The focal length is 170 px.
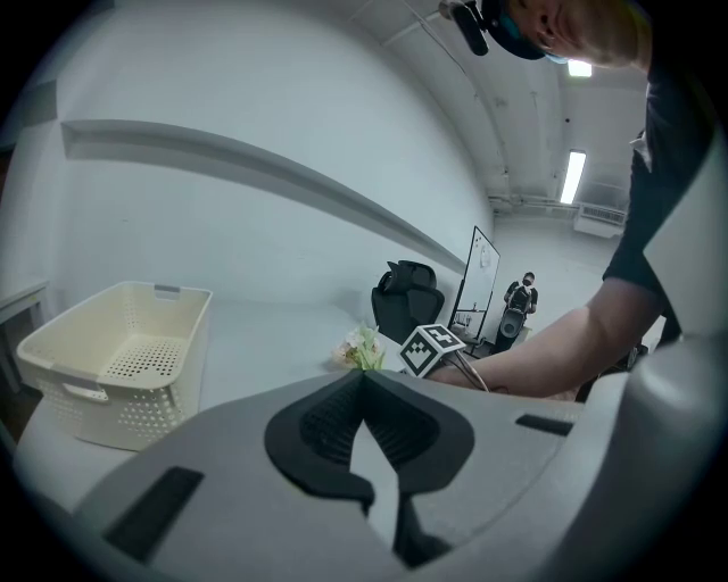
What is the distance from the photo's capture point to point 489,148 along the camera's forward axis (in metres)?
1.677

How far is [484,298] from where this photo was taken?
2.057 meters

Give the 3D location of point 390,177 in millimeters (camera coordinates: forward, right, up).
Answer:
(1140, 192, 836)

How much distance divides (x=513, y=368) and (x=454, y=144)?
2.650 metres

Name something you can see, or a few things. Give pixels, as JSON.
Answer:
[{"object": "standing person", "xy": [524, 301]}]

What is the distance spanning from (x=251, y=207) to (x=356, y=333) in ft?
2.839

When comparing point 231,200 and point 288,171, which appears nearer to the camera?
point 231,200

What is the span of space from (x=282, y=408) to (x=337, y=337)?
23.25 inches

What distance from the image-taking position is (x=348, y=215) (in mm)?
1157

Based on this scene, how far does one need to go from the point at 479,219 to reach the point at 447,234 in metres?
1.399

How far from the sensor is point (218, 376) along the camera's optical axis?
0.880 ft

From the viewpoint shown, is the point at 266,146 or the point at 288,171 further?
the point at 288,171

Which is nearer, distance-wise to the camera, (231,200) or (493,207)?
(231,200)

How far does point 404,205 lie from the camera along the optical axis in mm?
1295

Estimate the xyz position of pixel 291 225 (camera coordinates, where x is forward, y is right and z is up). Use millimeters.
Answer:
(928, -429, 377)

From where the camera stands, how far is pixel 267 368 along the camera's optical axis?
0.352m

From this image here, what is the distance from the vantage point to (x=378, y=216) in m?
1.334

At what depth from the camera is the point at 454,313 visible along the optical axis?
1.575 m
